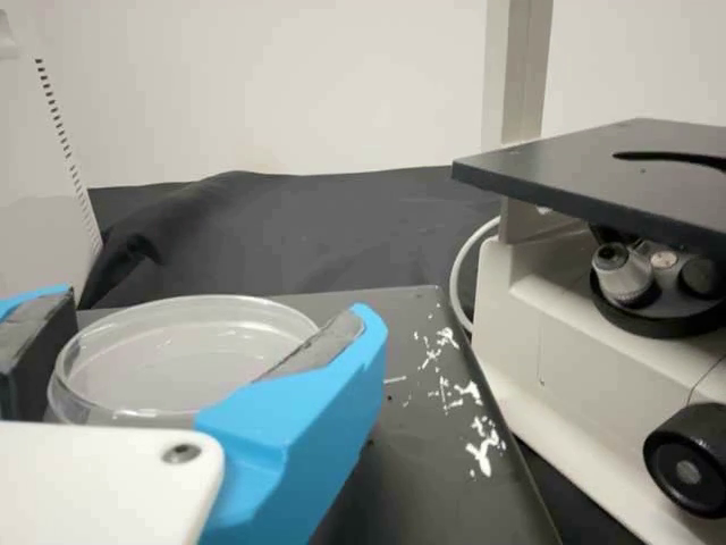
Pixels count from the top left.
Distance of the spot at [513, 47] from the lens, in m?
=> around 0.340 metres
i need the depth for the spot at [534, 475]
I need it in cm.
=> around 29.2 centimetres
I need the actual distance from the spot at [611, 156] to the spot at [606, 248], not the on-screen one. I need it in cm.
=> around 6.2 centimetres
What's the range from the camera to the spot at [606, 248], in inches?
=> around 9.5 inches
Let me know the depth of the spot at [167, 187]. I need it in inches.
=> around 37.5 inches
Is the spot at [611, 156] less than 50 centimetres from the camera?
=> yep
